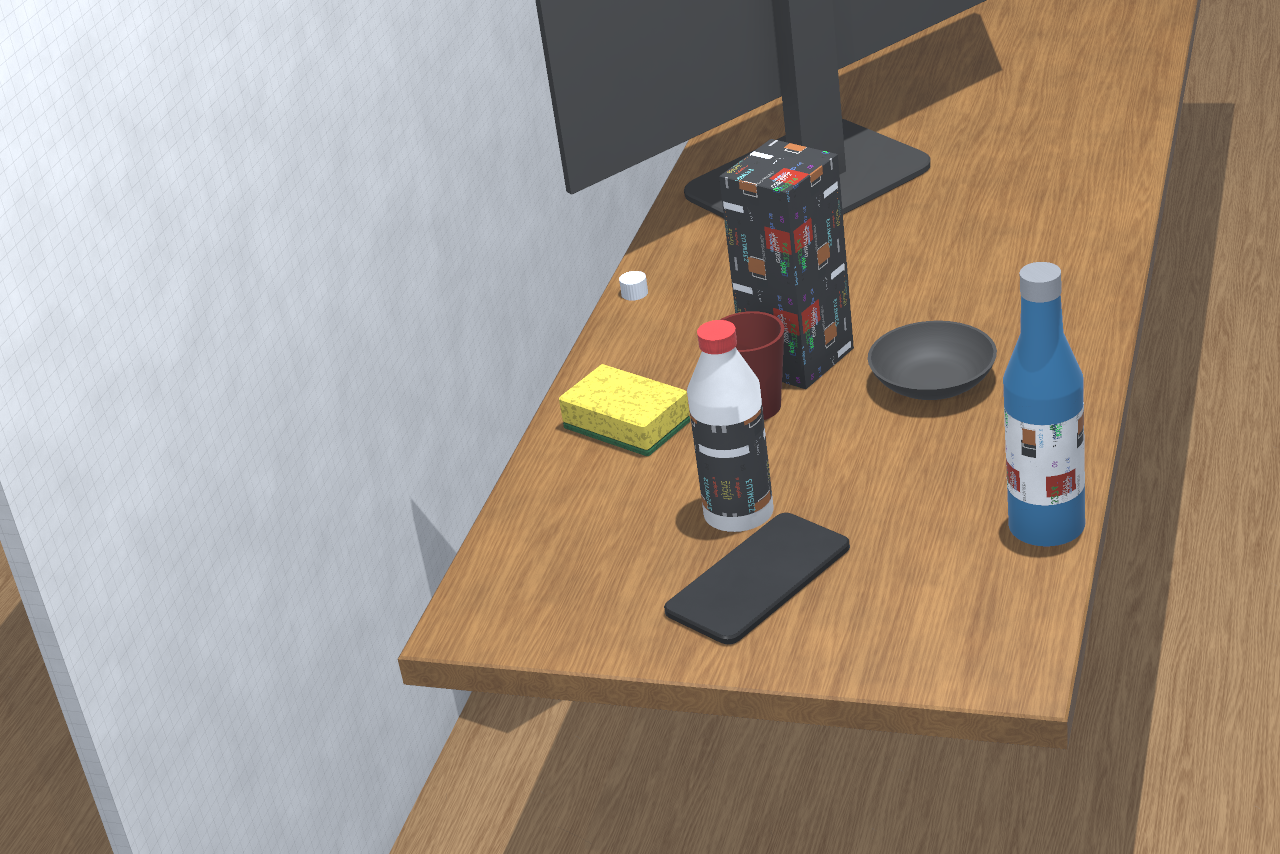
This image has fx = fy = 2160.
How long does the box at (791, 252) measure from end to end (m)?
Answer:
I'd say 0.22 m.
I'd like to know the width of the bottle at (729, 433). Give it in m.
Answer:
About 0.06 m across.
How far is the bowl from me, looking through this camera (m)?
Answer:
The bowl sits about 1.92 m away.
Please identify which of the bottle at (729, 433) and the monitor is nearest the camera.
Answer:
The bottle is closest.
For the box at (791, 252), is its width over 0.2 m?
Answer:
No.
